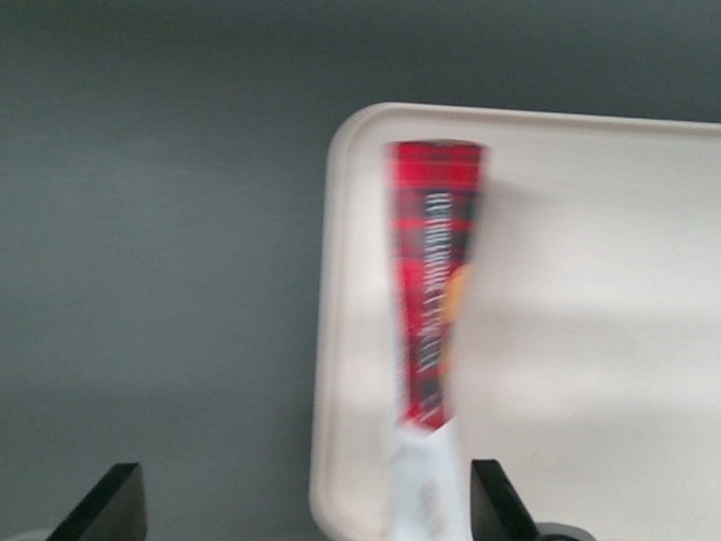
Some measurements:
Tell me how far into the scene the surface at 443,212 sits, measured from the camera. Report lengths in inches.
11.8 inches
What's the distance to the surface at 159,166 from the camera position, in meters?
0.343 meters
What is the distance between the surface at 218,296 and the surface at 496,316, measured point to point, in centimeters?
17.2 centimeters
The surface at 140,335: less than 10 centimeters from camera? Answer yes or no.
no
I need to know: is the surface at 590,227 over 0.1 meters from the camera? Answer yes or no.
yes
